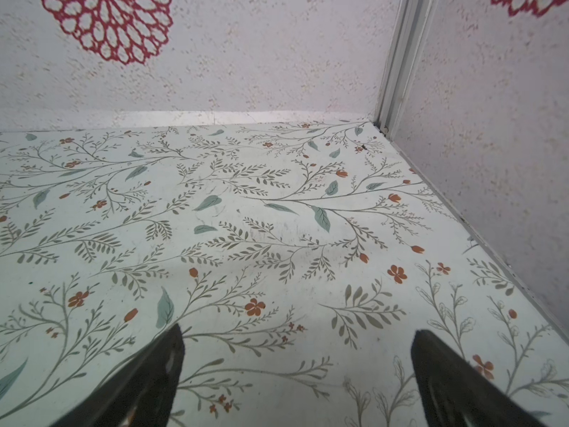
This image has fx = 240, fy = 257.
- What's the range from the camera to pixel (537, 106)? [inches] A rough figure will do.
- Somewhere near 9 inches.
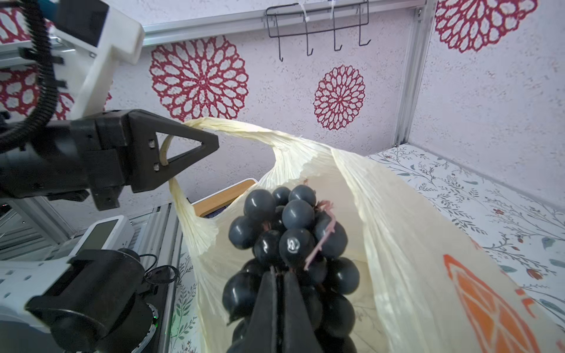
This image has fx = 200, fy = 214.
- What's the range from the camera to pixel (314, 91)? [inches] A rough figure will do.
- Somewhere near 21 inches.
